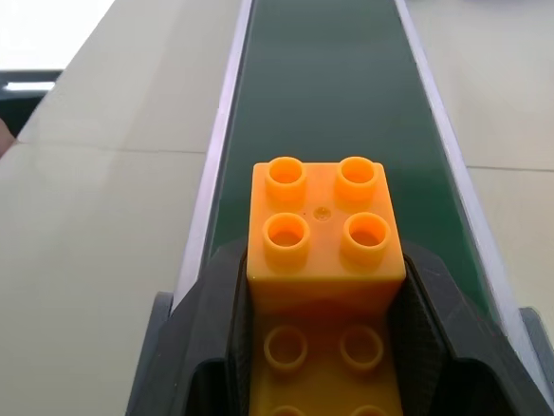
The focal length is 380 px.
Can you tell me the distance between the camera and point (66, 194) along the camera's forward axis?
0.761ft

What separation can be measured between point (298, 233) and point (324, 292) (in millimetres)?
13

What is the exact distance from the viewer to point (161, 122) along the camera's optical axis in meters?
0.273

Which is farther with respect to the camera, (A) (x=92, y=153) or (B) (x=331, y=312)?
(A) (x=92, y=153)

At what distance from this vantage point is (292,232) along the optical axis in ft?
0.245

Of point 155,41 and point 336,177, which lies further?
point 155,41

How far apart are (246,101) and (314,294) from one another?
0.098 m

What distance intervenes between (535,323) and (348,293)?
6.0 centimetres

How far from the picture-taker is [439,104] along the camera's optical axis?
153mm

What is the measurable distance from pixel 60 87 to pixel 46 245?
0.155m

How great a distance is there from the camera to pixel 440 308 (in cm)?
6.1

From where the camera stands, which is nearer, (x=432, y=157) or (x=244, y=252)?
(x=244, y=252)

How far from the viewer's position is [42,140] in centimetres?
26.2

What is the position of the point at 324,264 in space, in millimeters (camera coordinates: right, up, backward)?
(9, -11, -71)

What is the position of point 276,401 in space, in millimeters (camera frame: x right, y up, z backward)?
(0, -37, -71)

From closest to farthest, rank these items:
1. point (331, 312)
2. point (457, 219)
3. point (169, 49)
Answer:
point (331, 312) → point (457, 219) → point (169, 49)

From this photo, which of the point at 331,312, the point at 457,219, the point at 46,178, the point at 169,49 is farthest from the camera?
the point at 169,49

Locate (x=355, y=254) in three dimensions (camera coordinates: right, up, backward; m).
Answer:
(0.015, -0.009, -0.069)

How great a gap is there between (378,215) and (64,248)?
0.191 meters

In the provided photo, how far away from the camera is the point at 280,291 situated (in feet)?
0.237

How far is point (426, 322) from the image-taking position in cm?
6.1

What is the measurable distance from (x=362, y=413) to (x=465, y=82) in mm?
297

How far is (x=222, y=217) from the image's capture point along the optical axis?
0.113m
